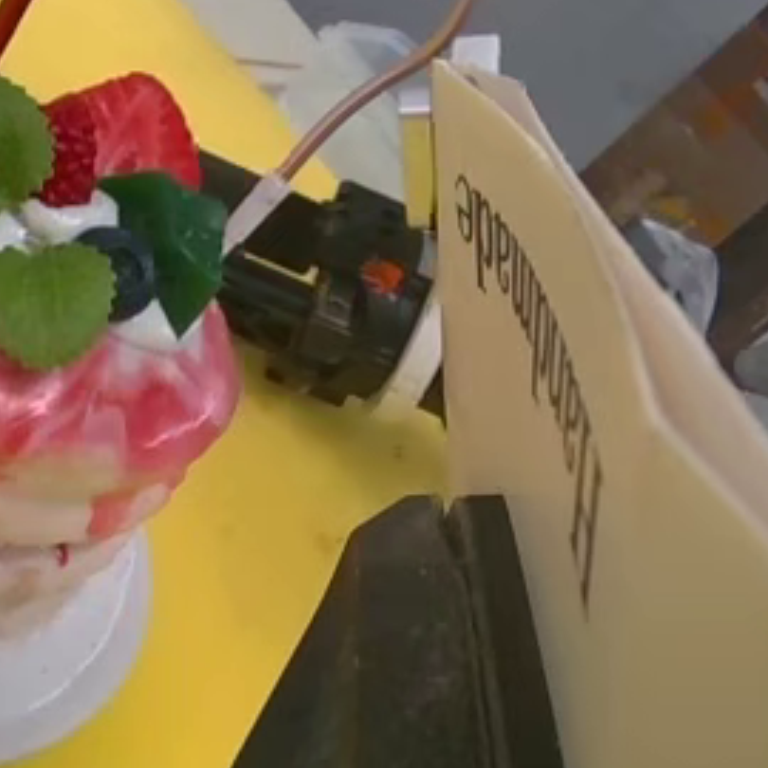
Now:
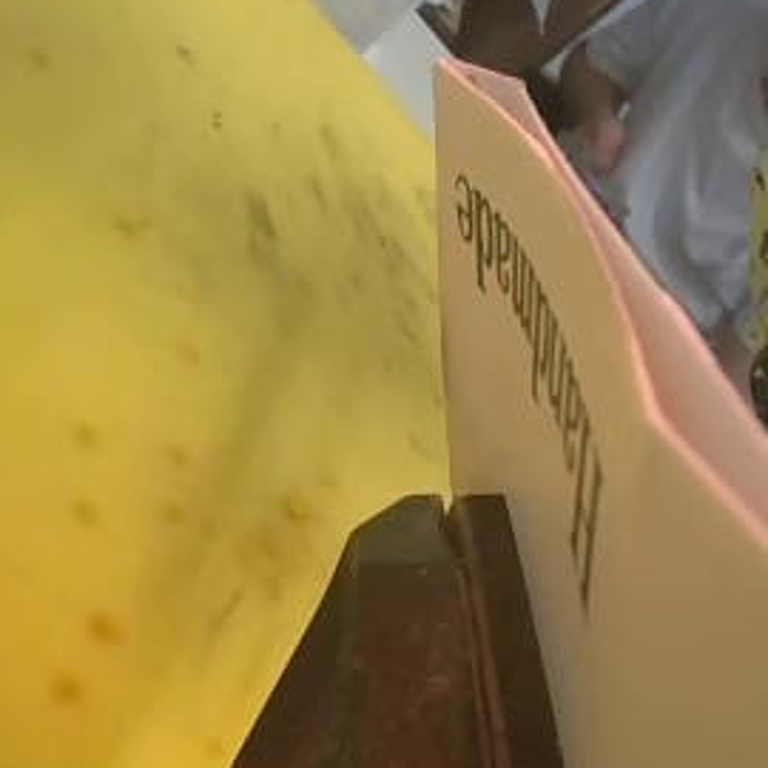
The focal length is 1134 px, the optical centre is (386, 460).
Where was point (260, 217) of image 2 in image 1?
hidden
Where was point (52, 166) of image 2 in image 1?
[272, 492]
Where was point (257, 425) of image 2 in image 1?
hidden
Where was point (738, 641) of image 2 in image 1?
on the gripper
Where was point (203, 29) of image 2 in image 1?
hidden
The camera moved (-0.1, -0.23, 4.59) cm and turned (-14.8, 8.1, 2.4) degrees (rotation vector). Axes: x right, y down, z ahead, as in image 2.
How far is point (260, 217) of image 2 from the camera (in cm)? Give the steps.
Match in image 1: hidden, so can't triangulate
Depth ≈ 32.0 cm
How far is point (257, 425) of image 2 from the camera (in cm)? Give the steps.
Match in image 1: hidden, so can't triangulate
Depth ≈ 26.6 cm
